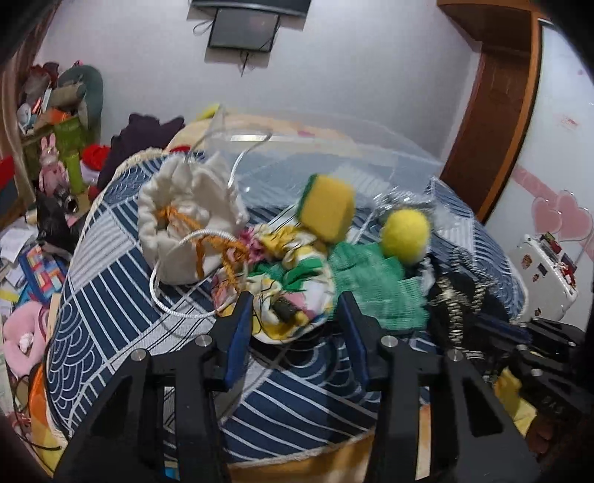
Query: Would the yellow sponge at pixel (x=326, y=205) be too wide to fit between fingers spread 6.1 cm apart? Write 1 for yes and 0 for no.
Result: 0
Query: Judging by the photo, is the white drawstring pouch at pixel (x=196, y=188) more to the left or more to the right than the green knit cloth at pixel (x=378, y=285)?
Result: left
Query: Going by the photo, to move the yellow sponge at pixel (x=326, y=205) to where the white drawstring pouch at pixel (x=196, y=188) is, would you go right or left?
Result: left
Query: Toward the green knit cloth at pixel (x=378, y=285), does the white drawstring pouch at pixel (x=196, y=188) need to move up or down in the image?
Result: down
